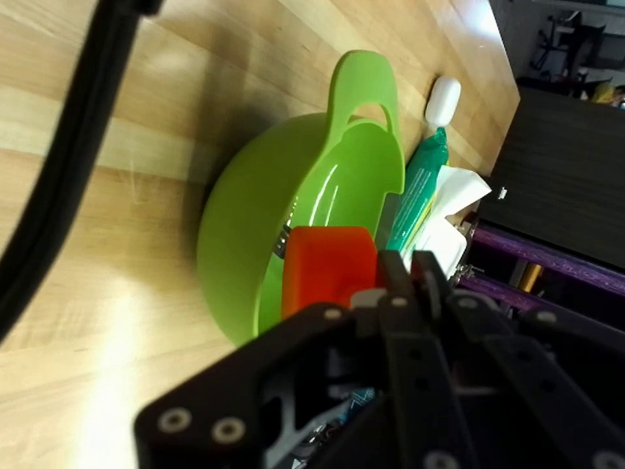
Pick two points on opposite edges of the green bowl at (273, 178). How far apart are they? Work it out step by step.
True size ≈ 17.3 cm
Opposite edges: (202, 289), (396, 111)
Apparent size = √((396 − 202)² + (289 − 111)²) = 263 px
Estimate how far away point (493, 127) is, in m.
0.965
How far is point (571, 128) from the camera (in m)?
1.254
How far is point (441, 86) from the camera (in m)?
0.603
